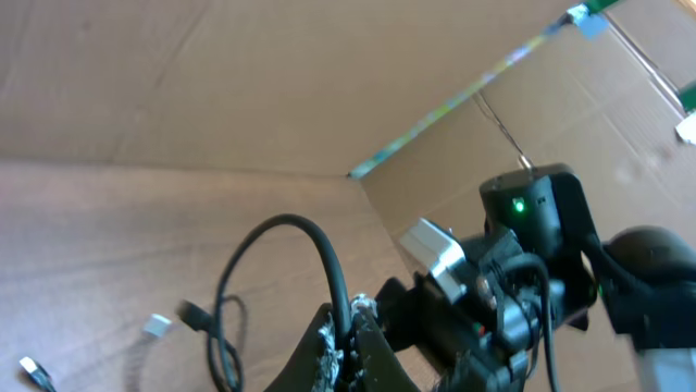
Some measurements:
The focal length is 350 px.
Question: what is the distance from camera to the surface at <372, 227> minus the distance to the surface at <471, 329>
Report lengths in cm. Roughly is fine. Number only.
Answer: 84

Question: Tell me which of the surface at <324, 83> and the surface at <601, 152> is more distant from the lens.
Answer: surface at <601, 152>

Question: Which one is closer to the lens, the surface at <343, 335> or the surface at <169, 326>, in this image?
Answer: surface at <343, 335>

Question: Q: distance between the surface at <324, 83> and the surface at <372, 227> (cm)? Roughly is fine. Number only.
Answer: 52

